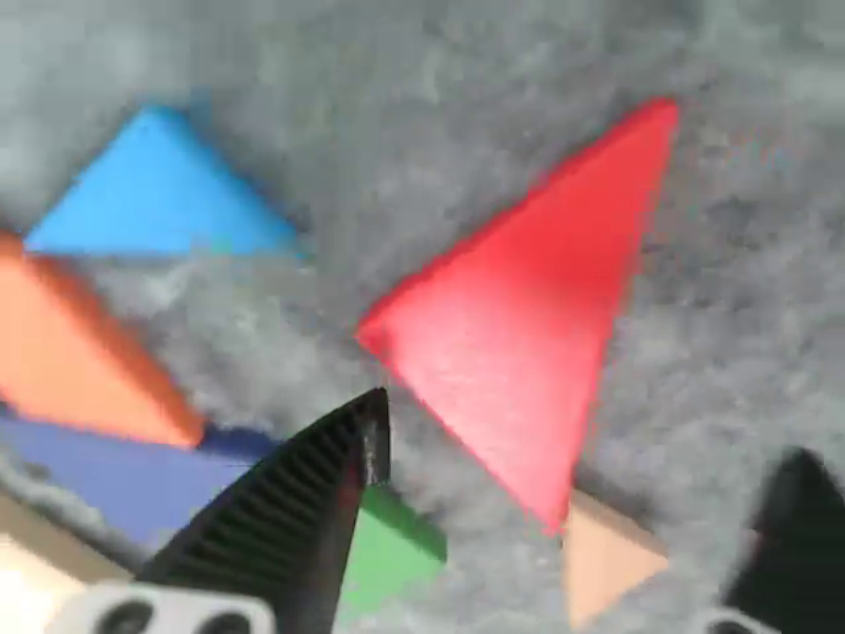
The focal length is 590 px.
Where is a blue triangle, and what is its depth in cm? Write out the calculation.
Location: (160, 194)
Opposite edges: (160, 107), (160, 255)
Size in the image = 255 - 107 = 148 px
Physical size ≈ 2.5 cm
Distance from the camera = focal length * physical size / size in the image = 590 * 2.5 / 148 = 10.0 cm
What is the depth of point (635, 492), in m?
0.145
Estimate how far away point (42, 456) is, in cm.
12.9
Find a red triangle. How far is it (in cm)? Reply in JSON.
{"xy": [497, 333], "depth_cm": 11.6}
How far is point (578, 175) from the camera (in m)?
0.102
